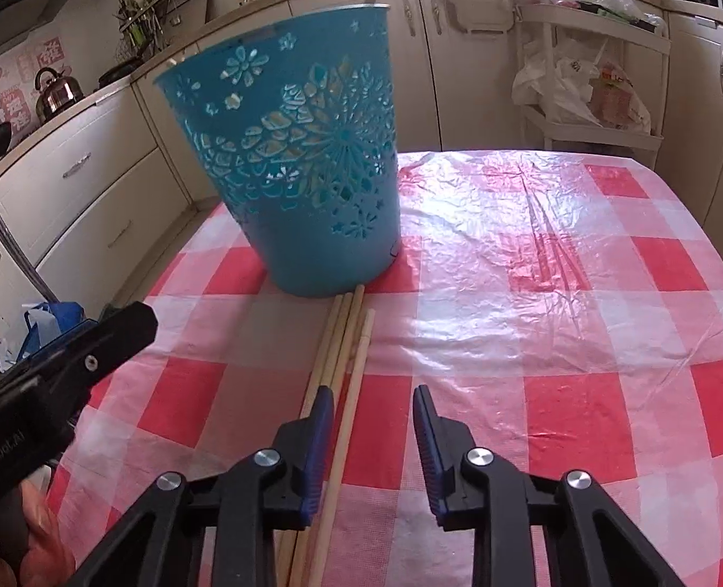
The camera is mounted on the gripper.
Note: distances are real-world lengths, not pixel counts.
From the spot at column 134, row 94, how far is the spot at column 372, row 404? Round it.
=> 1.50 m
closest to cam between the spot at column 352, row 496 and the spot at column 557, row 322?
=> The spot at column 352, row 496
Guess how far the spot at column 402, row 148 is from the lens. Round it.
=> 1.00 m
